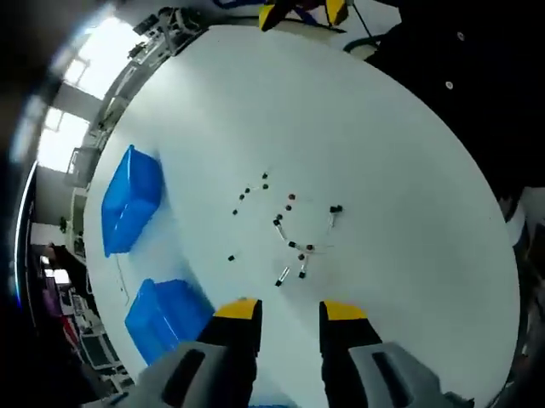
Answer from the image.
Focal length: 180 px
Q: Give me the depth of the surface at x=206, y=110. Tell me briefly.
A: The surface at x=206, y=110 sits about 20.4 centimeters away.
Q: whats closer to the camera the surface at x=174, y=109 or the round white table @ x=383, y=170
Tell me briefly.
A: It looks like the round white table @ x=383, y=170 is nearer.
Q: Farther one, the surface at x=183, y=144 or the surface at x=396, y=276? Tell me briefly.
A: It would be the surface at x=183, y=144.
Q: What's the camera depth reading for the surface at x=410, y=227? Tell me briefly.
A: Maybe 12.3 centimeters.
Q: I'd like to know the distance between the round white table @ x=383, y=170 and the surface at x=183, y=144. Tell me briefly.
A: I'd say 25.0 centimeters.
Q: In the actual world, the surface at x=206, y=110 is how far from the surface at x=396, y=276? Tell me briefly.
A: Roughly 30.1 centimeters.
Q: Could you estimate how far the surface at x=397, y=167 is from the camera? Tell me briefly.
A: That's 12.9 centimeters.
